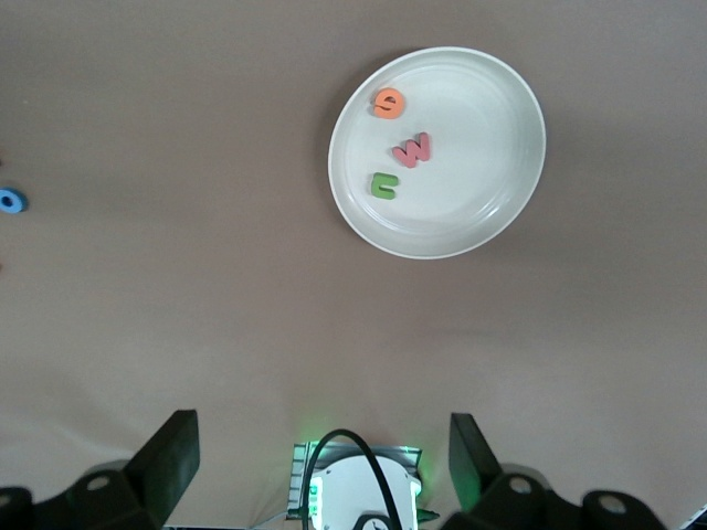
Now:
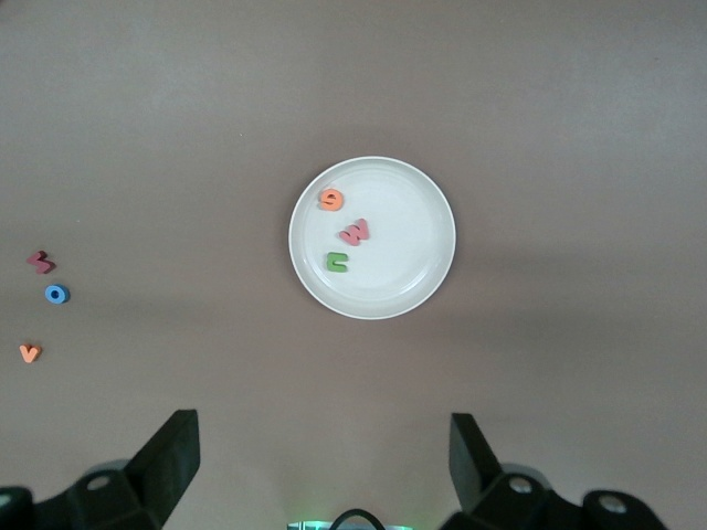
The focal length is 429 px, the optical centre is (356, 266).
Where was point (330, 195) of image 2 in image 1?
[389, 98]
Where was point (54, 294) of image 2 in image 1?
[6, 201]
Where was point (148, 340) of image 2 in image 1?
[137, 263]
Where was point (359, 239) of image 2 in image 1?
[417, 159]
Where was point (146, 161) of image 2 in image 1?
[121, 19]
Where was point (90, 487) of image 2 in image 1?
on the gripper
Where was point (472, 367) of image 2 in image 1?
[516, 311]
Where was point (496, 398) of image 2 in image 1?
[533, 342]
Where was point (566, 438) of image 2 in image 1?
[591, 381]
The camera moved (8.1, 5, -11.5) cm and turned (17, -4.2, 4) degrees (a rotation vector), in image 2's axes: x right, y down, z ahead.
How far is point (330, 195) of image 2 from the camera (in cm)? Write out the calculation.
Match in image 1: (389, 98)
Lens distortion: small
Corrected for the turn = (389, 98) rotated by (-17, 4.2, -4) degrees = (411, 230)
Disparity in x = 411 − 330 = 81 px
Pixels from centre = 411 − 356 = 55 px
Depth = (focal length × move right − pixels from centre × move ahead) ÷ disparity = (429 × 8.1 − 55 × (-11.5)) ÷ 81 = (3474.9 − (-632.5)) ÷ 81 = 4107.4 ÷ 81 = 50.7 cm
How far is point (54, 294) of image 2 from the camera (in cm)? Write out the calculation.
Match in image 1: (6, 201)
Lens distortion: small
Corrected for the turn = (6, 201) rotated by (-17, 4.2, -4) degrees = (54, 352)
Disparity in y = 352 − 294 = 58 px
Pixels from centre = 352 − 266 = 86 px
Depth = (focal length × move down − pixels from centre × move ahead) ÷ disparity = (429 × 5 − 86 × (-11.5)) ÷ 58 = (2145 − (-989)) ÷ 58 = 3134 ÷ 58 = 54.0 cm
